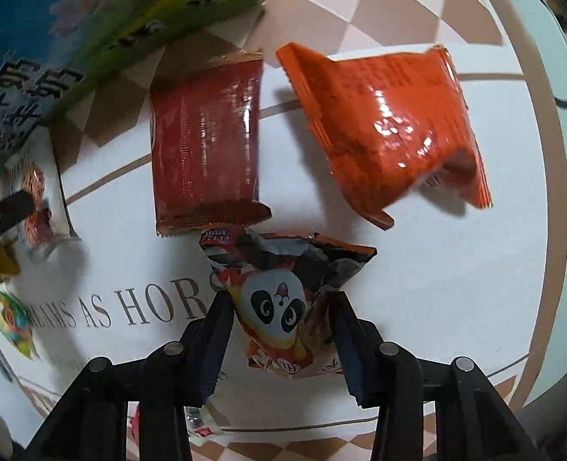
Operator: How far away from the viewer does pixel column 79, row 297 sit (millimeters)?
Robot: 125 mm
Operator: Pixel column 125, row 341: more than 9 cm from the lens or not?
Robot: Yes
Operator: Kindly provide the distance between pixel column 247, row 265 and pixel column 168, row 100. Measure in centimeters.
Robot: 7.6 cm
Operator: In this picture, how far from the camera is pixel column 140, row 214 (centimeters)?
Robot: 10.9 cm
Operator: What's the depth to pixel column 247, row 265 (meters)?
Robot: 0.093 m
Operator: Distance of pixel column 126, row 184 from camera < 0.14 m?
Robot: Yes
